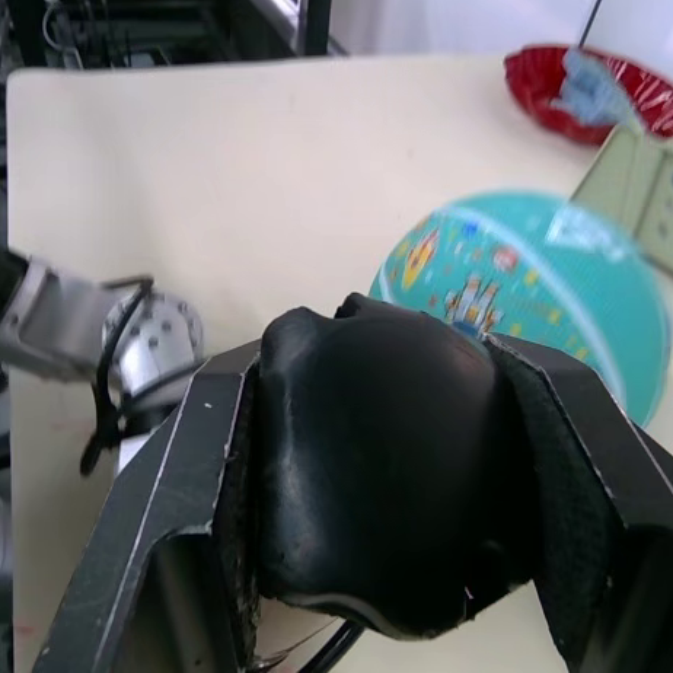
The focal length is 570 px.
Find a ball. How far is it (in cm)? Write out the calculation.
Position in the image: (529, 265)
Opposite edges: (418, 223), (671, 343)
Size in the image = sqrt((671 - 418)**2 + (343 - 223)**2) = 280 px
True size ~ 14.2 cm
Distance from the camera = focal length * true size / size in the image = 570 * 14.2 / 280 = 28.9 cm
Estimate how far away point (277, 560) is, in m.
0.067
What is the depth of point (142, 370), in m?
0.303
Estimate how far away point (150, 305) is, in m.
0.322
